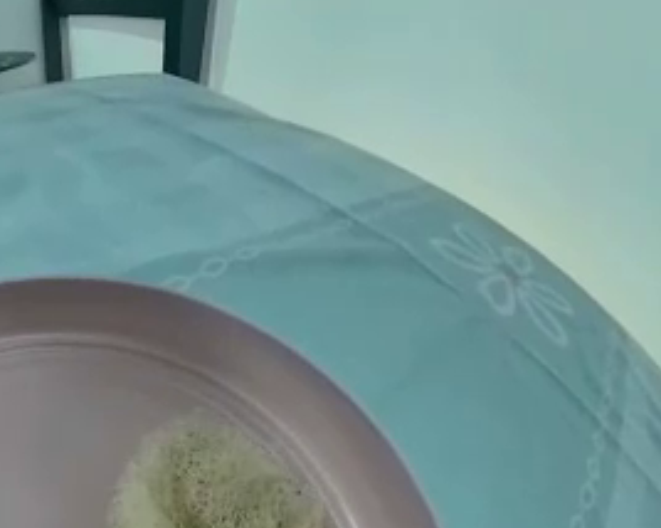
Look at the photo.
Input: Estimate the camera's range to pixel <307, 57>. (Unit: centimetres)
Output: around 90.8 cm
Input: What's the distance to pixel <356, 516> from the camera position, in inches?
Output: around 4.6 in
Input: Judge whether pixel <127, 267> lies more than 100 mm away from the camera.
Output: yes
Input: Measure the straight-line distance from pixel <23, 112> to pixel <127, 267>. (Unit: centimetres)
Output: around 38.4 cm
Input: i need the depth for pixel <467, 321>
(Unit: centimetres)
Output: around 28.1 cm
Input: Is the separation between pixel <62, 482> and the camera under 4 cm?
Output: no
